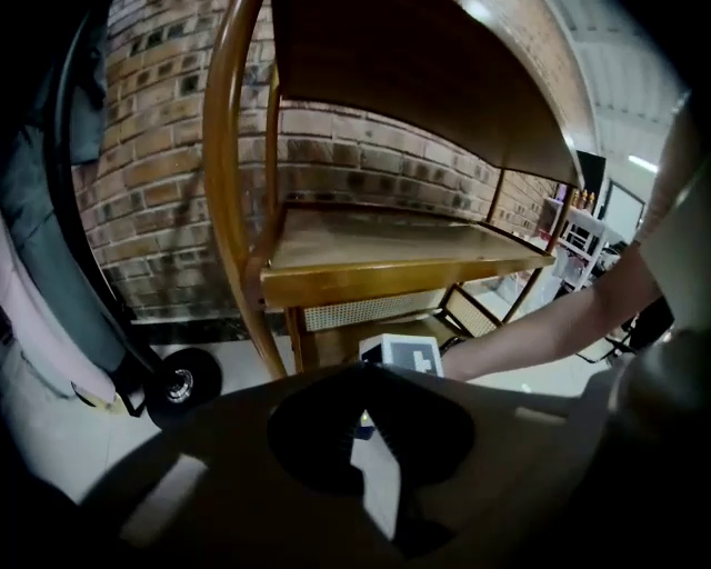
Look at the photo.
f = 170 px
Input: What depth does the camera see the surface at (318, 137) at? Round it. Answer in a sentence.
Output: The surface at (318, 137) sits 11 in from the camera.
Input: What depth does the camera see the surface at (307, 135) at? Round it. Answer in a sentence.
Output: The surface at (307, 135) sits 11 in from the camera.
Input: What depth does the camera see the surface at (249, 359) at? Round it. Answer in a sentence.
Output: The surface at (249, 359) sits 18 in from the camera.
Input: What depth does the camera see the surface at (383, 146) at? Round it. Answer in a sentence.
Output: The surface at (383, 146) sits 13 in from the camera.
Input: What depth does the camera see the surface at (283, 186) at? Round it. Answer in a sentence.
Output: The surface at (283, 186) sits 13 in from the camera.
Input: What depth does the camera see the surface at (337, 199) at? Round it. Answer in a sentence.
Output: The surface at (337, 199) sits 15 in from the camera.
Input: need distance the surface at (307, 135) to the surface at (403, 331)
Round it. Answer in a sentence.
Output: The surface at (307, 135) and the surface at (403, 331) are 26 in apart.
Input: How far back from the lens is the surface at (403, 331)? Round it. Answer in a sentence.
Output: The camera is separated from the surface at (403, 331) by 24 in.
